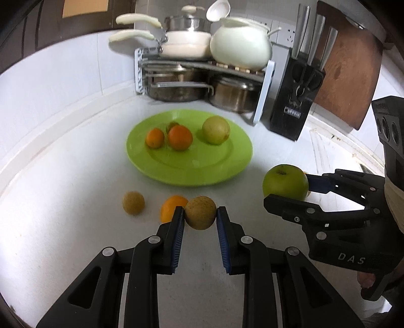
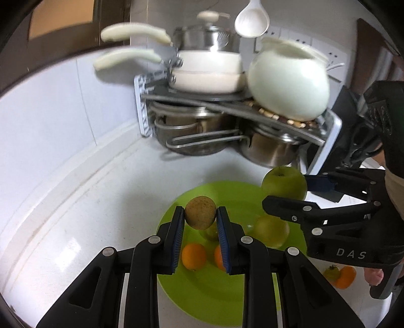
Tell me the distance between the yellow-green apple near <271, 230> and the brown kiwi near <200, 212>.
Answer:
11.5 centimetres
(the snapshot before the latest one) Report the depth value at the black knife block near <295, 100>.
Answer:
28.5 centimetres
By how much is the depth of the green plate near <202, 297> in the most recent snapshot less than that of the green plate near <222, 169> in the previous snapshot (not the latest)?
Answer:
9.0 centimetres
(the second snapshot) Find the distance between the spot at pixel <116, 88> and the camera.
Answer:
27.2 centimetres
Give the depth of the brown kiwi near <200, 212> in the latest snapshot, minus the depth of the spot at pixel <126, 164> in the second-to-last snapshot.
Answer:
-12.0 centimetres
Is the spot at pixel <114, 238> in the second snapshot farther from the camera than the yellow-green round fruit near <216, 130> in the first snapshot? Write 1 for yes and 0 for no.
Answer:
0
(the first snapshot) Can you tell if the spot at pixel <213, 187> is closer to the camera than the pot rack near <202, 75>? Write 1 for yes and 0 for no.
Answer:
1
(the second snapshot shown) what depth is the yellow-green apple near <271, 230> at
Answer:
17.0 centimetres
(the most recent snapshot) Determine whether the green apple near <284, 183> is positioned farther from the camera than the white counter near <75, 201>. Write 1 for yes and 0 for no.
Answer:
0
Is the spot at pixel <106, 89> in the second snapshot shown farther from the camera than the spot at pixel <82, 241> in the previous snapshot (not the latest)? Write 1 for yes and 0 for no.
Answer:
1
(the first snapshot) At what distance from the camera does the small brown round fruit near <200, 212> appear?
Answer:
11.1 centimetres
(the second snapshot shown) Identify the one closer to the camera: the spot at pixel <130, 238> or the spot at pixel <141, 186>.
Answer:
the spot at pixel <130, 238>
